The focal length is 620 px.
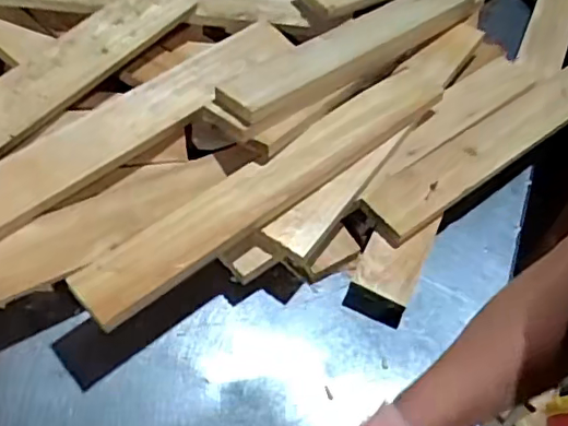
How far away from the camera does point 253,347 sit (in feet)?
2.230

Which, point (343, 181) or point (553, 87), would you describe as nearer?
point (343, 181)

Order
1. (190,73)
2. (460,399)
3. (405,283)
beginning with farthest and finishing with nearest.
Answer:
(190,73) → (405,283) → (460,399)

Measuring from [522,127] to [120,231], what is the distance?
0.554 metres

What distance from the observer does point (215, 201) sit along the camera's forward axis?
696 millimetres

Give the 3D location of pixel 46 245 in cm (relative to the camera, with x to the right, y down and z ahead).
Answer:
(-24.1, 3.3, 63.7)

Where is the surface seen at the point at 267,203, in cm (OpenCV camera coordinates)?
(-1.9, -1.0, 70.1)

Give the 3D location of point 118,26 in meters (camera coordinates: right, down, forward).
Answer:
(-0.209, -0.236, 0.790)

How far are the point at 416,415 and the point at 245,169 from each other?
35.8cm

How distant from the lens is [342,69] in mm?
791

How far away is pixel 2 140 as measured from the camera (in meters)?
0.693

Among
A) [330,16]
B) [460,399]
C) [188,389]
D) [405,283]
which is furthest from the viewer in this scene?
[330,16]

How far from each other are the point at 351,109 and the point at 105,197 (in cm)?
32.1

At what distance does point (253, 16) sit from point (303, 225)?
0.334 meters

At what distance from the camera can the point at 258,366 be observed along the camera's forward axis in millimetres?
667

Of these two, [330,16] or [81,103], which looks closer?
[81,103]

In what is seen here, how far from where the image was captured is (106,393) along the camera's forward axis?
642 mm

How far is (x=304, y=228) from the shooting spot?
2.307ft

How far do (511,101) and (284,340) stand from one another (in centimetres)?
46.8

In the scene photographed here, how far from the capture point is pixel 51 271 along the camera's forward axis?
63.6cm

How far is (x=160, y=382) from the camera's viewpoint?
645 millimetres

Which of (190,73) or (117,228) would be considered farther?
(190,73)

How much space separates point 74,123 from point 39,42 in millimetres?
195
